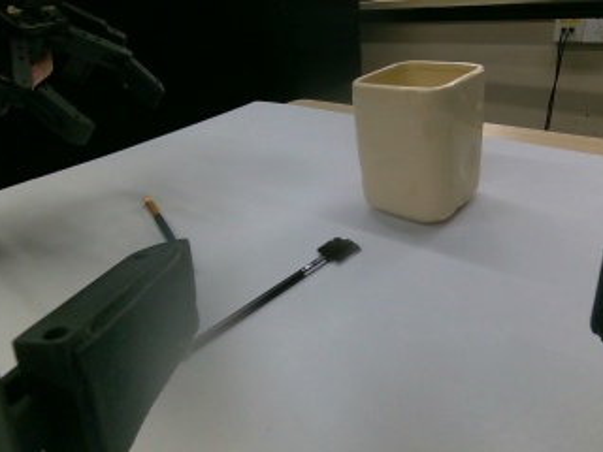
The estimated depth of the cream square cup from the camera is 11 inches.
The gold-ferruled brush sits 15 inches from the camera.
For the cream square cup, the width is 4 inches.
